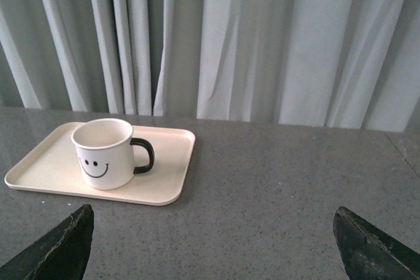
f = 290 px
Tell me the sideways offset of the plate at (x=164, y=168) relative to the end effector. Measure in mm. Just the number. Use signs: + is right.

-55

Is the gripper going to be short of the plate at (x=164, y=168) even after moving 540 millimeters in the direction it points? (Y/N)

N.

